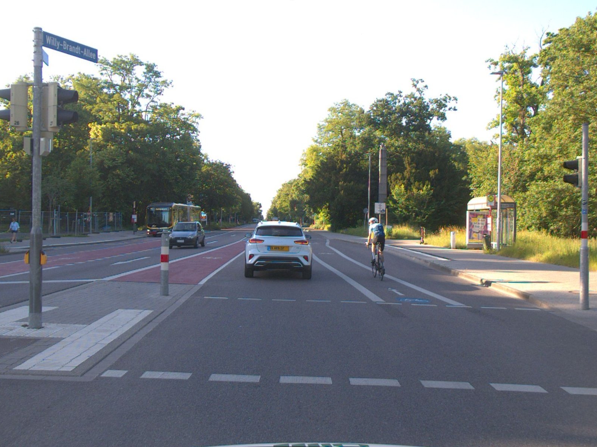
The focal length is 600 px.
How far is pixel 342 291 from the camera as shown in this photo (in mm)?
13493

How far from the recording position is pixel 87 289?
493 inches

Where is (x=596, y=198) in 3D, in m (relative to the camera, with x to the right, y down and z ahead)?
(21.54, -1.72, 43.92)

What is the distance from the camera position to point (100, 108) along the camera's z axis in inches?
2845

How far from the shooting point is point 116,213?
7357cm

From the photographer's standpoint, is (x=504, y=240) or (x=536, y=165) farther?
(x=536, y=165)

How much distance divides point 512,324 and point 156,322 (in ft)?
18.3

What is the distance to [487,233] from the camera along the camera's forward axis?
31.0 meters

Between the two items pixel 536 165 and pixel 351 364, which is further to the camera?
pixel 536 165

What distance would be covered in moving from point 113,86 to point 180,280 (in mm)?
62379

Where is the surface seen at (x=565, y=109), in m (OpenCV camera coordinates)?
(18.05, -7.37, 41.00)

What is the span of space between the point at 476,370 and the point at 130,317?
17.3 ft

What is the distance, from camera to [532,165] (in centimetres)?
4568

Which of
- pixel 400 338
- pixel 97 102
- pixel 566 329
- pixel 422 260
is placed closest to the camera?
pixel 400 338

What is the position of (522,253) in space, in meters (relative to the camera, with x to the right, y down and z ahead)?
(9.76, 1.23, 26.47)

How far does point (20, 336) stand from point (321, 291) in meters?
7.15

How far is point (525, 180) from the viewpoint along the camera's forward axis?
5100 centimetres

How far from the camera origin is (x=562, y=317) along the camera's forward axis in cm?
1058

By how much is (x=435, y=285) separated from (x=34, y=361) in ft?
37.1

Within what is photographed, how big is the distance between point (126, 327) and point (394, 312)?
4.50m

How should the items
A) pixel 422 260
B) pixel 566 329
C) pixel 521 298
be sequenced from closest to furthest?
pixel 566 329 < pixel 521 298 < pixel 422 260

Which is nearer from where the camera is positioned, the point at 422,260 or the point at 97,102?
the point at 422,260

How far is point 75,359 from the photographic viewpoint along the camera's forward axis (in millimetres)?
6413
